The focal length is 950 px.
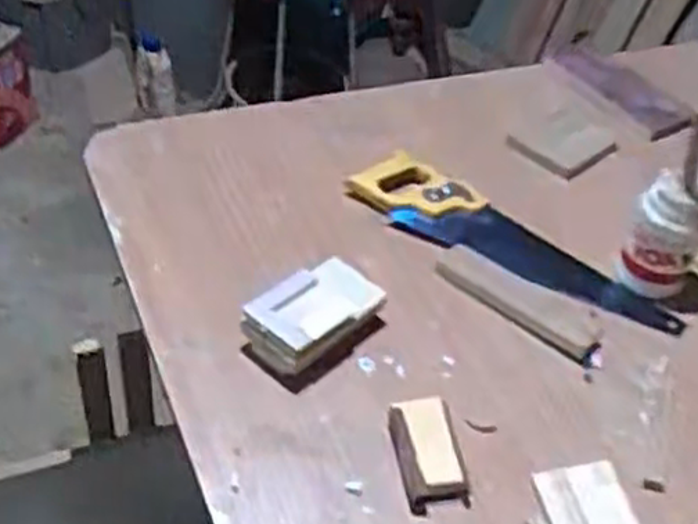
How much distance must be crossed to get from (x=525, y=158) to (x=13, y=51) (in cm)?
131.8

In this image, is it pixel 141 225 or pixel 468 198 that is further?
pixel 468 198

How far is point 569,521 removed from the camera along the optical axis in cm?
83.1

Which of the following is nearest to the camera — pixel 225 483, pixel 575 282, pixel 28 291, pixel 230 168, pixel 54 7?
pixel 225 483

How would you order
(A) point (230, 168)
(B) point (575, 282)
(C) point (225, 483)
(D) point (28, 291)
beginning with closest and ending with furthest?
(C) point (225, 483) → (B) point (575, 282) → (A) point (230, 168) → (D) point (28, 291)

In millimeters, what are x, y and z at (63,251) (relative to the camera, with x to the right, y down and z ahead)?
(-587, -18, 1945)

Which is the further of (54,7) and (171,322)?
(54,7)

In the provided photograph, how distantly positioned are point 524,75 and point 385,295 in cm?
48.0

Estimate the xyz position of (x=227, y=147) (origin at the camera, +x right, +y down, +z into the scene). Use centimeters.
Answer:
(-15.2, -13.9, 120.2)

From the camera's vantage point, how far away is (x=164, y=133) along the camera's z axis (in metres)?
1.198

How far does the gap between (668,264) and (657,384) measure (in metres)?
0.145

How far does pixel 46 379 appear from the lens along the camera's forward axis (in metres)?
1.792

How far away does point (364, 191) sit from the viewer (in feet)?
3.686

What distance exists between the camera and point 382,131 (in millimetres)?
1244

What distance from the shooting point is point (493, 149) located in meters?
1.236

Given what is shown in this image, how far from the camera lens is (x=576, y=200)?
1.231 metres

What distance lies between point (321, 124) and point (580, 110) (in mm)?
342

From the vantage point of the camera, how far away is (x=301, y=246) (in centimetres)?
109.9

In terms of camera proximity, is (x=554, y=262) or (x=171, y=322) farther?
(x=554, y=262)

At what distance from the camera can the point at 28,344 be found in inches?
72.79

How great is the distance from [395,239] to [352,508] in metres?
0.373

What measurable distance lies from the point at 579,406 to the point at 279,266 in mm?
347

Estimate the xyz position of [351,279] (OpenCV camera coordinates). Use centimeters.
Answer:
(0.2, 2.0, 99.0)
